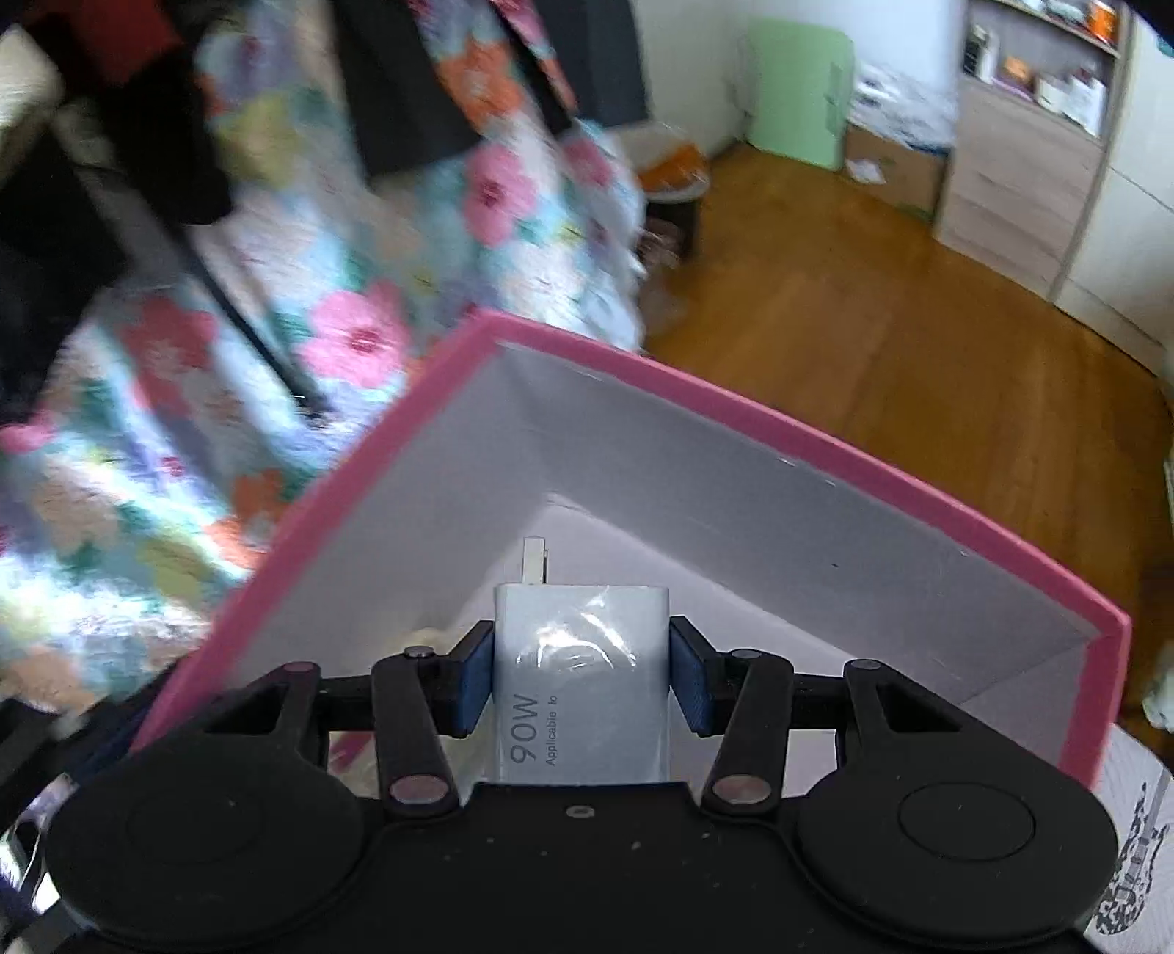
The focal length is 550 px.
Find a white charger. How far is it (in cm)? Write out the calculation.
Position in the image: (583, 682)
Edges: (494, 661), (669, 663)
Size in pixels = sqrt((669 - 494)^2 + (663 - 661)^2) = 175 px
Actual size ≈ 4.2 cm
Depth = focal length * actual size / size in pixels = 550 * 4.2 / 175 = 13.2 cm
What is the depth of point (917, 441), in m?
1.024
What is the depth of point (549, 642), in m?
0.127
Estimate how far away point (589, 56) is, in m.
0.491
